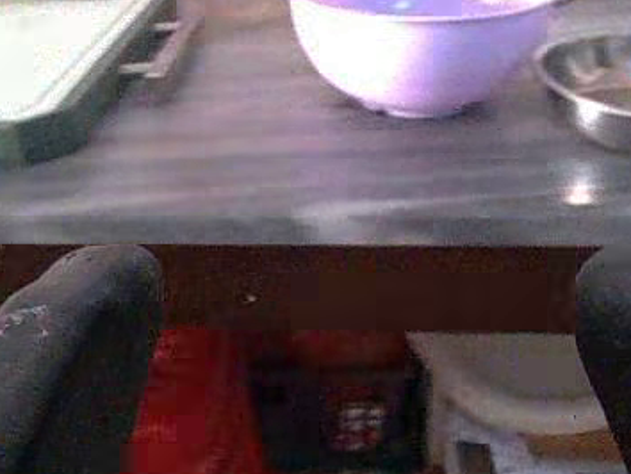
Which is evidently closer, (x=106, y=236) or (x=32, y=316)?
(x=32, y=316)

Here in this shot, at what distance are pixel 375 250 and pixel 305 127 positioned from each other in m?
0.098

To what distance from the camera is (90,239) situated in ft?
1.022

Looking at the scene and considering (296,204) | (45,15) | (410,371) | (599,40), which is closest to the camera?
(296,204)

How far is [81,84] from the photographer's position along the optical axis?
1.255ft

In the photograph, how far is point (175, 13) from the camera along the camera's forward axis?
0.564m

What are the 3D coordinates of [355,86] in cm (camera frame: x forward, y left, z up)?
(36.1, -2.0, 7.5)

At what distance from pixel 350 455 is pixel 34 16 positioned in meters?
0.730

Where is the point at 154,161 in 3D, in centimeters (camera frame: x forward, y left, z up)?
(34.9, 7.8, 3.6)

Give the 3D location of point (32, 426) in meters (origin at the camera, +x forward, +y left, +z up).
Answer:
(0.062, 0.024, -0.016)

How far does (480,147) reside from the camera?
0.351 meters

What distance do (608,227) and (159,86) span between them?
0.247 metres

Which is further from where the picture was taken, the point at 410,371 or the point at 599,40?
the point at 410,371

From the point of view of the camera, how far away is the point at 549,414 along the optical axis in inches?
30.02

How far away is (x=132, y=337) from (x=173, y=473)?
0.498m

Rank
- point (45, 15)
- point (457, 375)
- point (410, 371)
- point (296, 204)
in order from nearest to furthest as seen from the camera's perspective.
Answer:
point (296, 204) < point (45, 15) < point (457, 375) < point (410, 371)

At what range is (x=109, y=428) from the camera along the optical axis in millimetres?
80

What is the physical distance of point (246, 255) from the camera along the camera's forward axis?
1.024 ft

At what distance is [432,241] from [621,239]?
0.078 m

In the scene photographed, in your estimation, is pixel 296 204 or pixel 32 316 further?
pixel 296 204

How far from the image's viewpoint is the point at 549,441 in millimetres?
762

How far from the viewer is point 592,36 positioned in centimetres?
39.9

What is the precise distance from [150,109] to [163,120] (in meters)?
0.018
